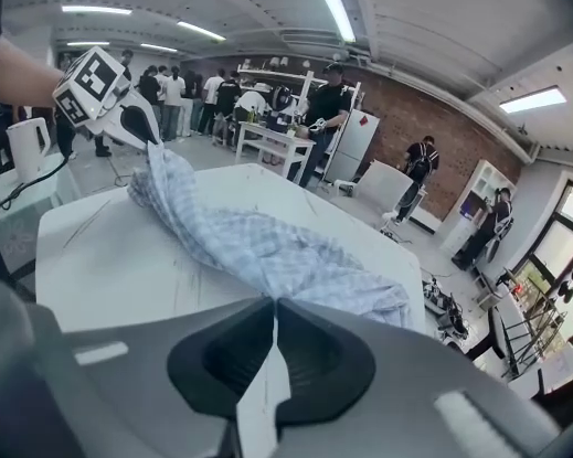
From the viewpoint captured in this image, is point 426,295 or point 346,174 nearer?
point 426,295

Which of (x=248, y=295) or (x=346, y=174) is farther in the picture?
(x=346, y=174)

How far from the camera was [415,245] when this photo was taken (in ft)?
7.74

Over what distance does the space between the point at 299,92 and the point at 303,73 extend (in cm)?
41.5

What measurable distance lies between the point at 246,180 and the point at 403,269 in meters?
0.53

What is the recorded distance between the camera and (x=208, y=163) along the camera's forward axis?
2.37m

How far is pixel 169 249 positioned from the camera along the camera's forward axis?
235 millimetres

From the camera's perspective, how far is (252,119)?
1.67m

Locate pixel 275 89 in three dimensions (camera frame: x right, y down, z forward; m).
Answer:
(-0.099, -1.382, 1.340)

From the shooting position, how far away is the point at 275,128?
5.282 ft

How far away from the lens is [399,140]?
2760mm

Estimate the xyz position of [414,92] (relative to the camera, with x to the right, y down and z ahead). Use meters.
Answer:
(2.547, -2.600, 2.165)

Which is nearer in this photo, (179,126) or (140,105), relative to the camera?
(140,105)

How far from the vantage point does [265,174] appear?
23.36 inches

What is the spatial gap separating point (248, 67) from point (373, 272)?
4839 millimetres

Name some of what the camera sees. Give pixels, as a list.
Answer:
- shirt [253,248]

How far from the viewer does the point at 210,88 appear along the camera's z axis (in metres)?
2.89

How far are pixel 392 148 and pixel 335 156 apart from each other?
126.9cm
